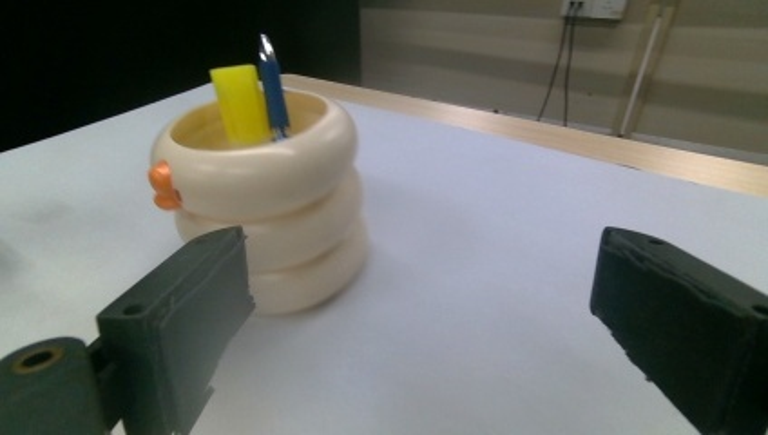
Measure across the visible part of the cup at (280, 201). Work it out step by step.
Real size ≈ 9.3 cm
Opposite edges: (177, 222), (360, 186)
Size in pixels = √((360 − 177)² + (222 − 186)²) = 187 px
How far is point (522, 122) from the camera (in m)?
0.46
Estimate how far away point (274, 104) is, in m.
0.20
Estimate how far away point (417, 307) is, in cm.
21.7
